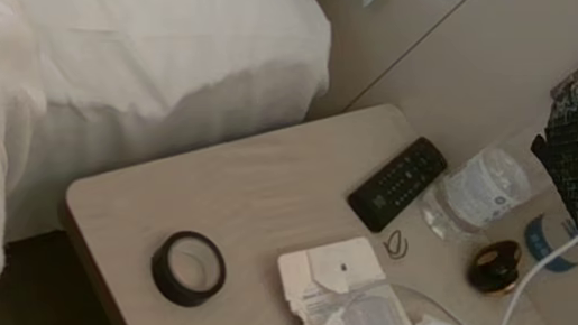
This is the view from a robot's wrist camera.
At which pixel can you see a black tape roll, and how far away, in meters? Not visible? Then just say NOT_FOUND. x=187, y=269, 0.56 metres
How far is the black remote from me, looking through this camera, in meters? Round it. Leave out the unit. Not visible? Then just say NOT_FOUND. 0.78
Camera distance of point x=74, y=34, in meters? Round it. Leave out the unit. 0.54
Find the pale wooden nightstand. Give the pixel, then the depth in meters. Not visible? Then just say NOT_FOUND. x=227, y=200, 0.64 metres
